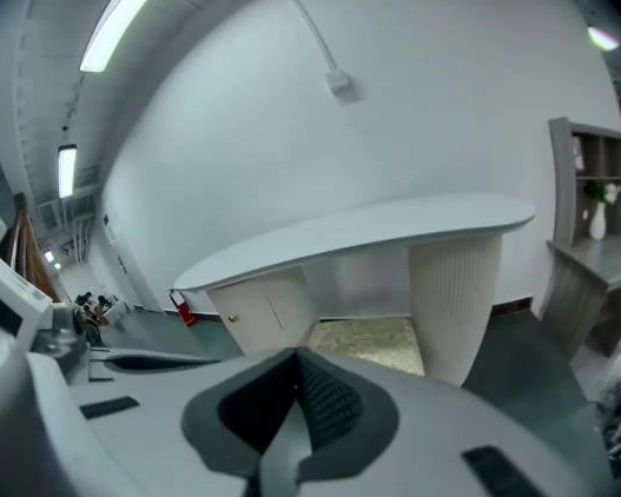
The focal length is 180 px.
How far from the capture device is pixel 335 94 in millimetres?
784

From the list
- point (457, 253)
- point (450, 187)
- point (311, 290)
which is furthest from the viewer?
point (311, 290)

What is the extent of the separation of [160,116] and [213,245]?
1387 mm

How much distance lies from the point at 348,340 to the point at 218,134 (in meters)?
1.446

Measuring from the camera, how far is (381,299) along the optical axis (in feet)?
3.486

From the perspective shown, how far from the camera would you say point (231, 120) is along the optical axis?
0.990m

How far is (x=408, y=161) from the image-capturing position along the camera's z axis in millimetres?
801

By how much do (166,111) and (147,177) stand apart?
2.473 feet

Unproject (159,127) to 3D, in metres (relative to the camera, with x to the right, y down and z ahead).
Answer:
(-1.400, -1.172, 1.172)

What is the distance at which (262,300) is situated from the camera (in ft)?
2.016

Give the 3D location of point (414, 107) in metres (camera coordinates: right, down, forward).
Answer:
(0.523, -0.699, 0.696)

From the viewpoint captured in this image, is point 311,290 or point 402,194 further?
point 311,290

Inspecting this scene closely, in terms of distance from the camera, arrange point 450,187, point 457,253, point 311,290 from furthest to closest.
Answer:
1. point 311,290
2. point 450,187
3. point 457,253

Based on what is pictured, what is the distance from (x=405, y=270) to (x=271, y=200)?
91.6 cm

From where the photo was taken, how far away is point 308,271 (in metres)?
1.146

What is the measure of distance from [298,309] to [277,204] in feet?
2.246

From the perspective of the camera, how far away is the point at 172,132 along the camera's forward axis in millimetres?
1150

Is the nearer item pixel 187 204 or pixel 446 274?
pixel 446 274

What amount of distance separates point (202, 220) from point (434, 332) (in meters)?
1.671

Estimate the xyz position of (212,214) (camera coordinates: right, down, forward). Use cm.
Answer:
(-77.9, -27.5, 129.6)

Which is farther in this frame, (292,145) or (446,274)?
(292,145)

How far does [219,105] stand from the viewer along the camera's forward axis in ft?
3.171

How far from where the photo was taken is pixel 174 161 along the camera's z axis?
4.096 feet
